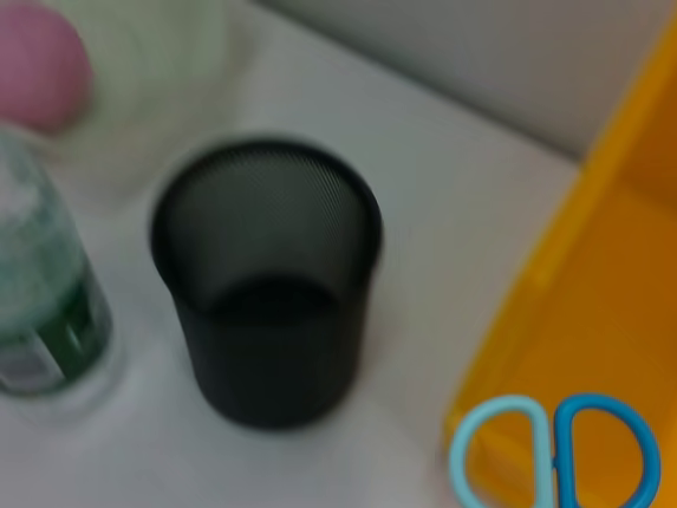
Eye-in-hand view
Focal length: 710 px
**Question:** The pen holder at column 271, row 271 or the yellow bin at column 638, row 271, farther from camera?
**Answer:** The yellow bin is farther.

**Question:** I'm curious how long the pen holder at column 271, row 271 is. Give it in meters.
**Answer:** 0.123 m, roughly.

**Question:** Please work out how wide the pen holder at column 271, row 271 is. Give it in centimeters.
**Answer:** 7.6 cm wide.

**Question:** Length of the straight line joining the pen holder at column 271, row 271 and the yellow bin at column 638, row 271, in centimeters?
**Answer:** It comes to 20.6 cm.

